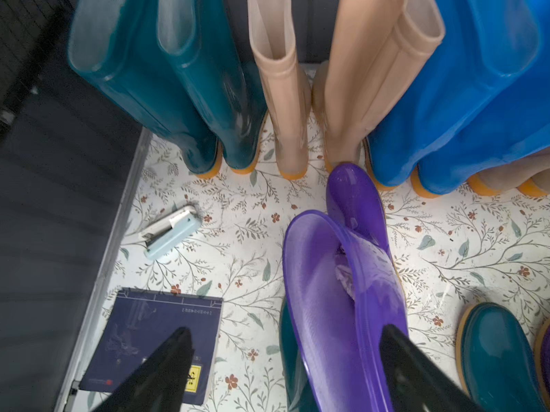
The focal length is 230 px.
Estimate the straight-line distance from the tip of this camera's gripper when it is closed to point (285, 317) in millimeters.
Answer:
264

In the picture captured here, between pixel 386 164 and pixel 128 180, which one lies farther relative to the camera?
pixel 128 180

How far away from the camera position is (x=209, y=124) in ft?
0.972

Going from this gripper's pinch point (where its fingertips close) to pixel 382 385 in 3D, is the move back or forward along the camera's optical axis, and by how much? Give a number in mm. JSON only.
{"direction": "forward", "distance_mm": 18}

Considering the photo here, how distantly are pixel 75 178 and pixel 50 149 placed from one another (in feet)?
0.184

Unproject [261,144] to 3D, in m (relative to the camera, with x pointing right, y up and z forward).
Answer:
(-0.026, 0.118, 0.473)

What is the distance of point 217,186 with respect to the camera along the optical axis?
453 millimetres

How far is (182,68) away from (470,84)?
0.245 m

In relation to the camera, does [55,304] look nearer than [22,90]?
No

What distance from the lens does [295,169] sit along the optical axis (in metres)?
0.397

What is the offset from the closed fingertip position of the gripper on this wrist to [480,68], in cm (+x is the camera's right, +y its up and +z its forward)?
(15.3, 14.9, 7.4)

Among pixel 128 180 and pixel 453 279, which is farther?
pixel 128 180

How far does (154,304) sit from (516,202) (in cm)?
64.0

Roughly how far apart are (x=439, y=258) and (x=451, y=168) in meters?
0.142

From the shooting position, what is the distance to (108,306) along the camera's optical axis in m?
0.400

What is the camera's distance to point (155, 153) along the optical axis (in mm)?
488

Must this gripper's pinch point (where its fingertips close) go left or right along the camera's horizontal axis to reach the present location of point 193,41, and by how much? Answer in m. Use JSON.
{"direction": "left", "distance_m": 0.073}

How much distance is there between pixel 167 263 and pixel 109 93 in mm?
277

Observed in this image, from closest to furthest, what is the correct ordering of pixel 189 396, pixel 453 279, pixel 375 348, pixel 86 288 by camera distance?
pixel 375 348 → pixel 189 396 → pixel 453 279 → pixel 86 288

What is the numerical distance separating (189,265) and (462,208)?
0.488 meters

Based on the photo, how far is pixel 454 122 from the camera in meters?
0.218

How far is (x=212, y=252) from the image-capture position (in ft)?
1.360

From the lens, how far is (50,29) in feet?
0.720

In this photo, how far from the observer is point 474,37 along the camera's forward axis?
0.575 ft

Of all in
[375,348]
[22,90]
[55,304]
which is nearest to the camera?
[375,348]

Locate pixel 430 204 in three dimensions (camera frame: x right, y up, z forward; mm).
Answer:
(279, 3, 402)

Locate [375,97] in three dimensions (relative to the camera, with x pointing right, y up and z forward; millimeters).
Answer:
(111, 111, 248)
